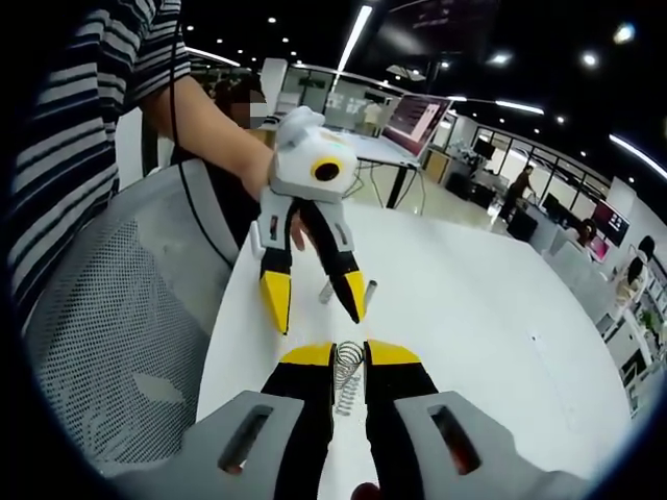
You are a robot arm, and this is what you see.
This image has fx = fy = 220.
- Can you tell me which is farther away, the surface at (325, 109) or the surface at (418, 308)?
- the surface at (325, 109)
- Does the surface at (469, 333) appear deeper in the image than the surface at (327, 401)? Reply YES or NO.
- YES
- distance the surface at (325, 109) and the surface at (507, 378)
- approximately 574.3 cm
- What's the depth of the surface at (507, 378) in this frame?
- approximately 23.6 cm
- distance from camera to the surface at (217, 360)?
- approximately 19.6 cm
